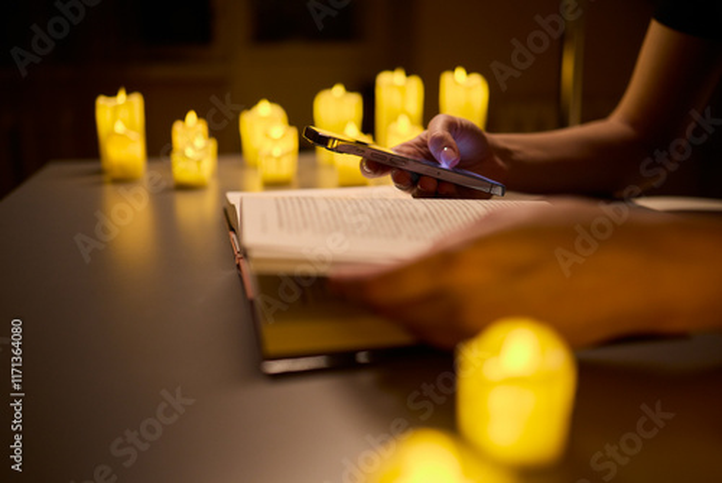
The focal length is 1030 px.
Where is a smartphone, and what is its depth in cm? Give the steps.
Location: (402, 161)
Edges: (303, 132), (506, 190)
Size in pixels = √((506 - 303)² + (190 - 132)²) = 211 px
Real size ≈ 14.5 cm
Distance = focal length × real size / size in pixels = 1030 × 14.5 / 211 = 70.8 cm
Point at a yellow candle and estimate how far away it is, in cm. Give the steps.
Location: (516, 392)
Edges: (511, 318), (520, 464)
Size in pixels = √((520 - 511)² + (464 - 318)²) = 146 px
Real size ≈ 6.0 cm
Distance = focal length × real size / size in pixels = 1030 × 6.0 / 146 = 42.3 cm
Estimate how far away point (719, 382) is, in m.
0.48
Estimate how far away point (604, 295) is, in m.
0.49
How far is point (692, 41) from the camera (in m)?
0.87
